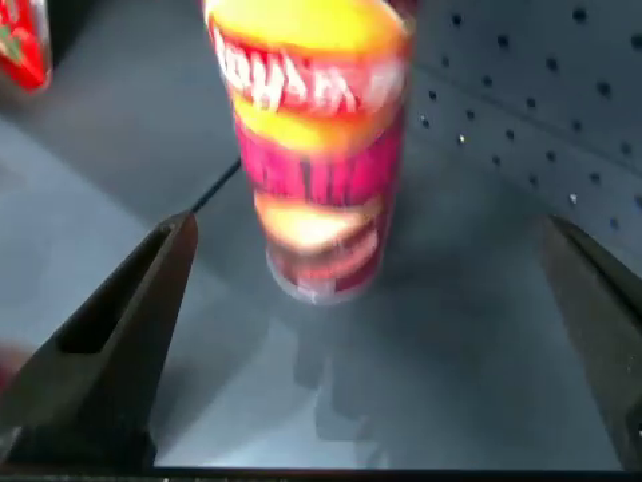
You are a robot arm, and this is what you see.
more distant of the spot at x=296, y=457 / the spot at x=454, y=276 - The spot at x=454, y=276.
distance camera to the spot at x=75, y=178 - 27.7 cm.
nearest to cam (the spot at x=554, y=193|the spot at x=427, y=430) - The spot at x=427, y=430.
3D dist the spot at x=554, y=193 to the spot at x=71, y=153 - 30.1 cm.
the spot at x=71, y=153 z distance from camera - 28.6 cm.
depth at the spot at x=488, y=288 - 23.8 cm.
